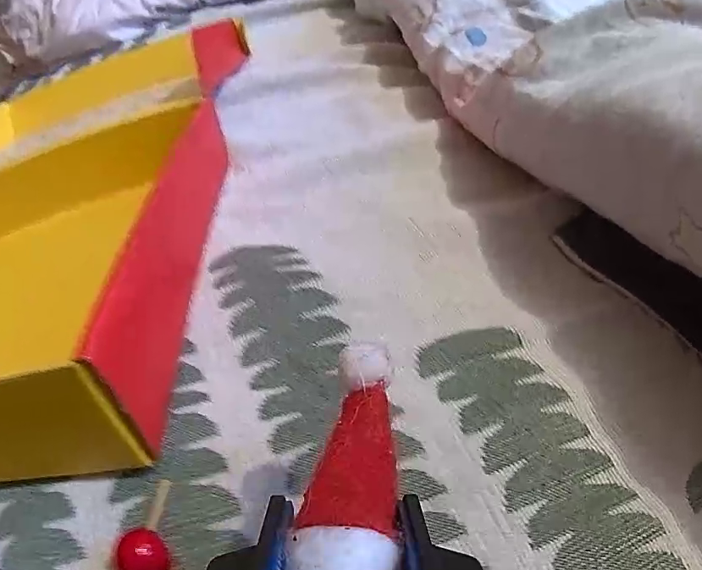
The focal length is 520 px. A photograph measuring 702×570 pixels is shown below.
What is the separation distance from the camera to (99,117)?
483 millimetres

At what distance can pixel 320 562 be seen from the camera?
8.6 cm

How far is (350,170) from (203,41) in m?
0.16

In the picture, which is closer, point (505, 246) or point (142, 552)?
point (142, 552)

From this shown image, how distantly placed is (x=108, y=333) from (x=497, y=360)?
14.5cm

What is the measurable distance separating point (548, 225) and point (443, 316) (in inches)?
3.84

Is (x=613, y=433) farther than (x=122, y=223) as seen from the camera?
No

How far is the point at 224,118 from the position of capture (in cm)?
41.6

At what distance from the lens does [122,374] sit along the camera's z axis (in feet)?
0.51

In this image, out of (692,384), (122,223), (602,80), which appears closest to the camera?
(692,384)

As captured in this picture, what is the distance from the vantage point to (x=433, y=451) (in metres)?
0.17

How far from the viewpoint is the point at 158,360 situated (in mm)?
186

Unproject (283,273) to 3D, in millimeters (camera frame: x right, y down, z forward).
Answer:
(-32, -6, 250)

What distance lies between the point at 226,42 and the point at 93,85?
214 millimetres

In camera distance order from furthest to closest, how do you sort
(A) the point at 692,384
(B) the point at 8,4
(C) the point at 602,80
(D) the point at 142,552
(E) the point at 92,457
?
(B) the point at 8,4
(C) the point at 602,80
(A) the point at 692,384
(E) the point at 92,457
(D) the point at 142,552

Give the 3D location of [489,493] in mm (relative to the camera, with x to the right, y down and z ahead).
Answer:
(46, 67, 159)

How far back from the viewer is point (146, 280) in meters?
0.19

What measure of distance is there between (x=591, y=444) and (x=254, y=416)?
12.6cm

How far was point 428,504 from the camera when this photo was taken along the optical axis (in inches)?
6.20

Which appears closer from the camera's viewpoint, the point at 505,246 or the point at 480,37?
the point at 505,246

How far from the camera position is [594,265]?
0.823 ft

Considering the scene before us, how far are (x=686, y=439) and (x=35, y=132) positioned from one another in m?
0.67

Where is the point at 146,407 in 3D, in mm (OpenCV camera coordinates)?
(-70, 40, 168)
